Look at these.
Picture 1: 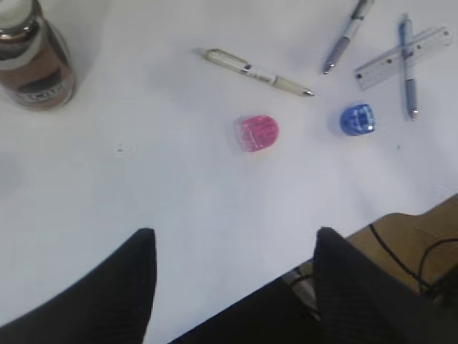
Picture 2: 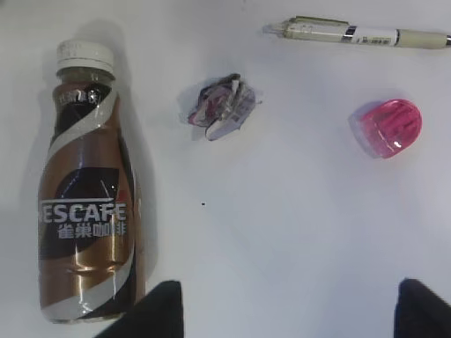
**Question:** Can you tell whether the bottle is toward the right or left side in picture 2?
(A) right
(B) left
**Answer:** (B) left

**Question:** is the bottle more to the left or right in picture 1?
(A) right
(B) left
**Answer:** (B) left

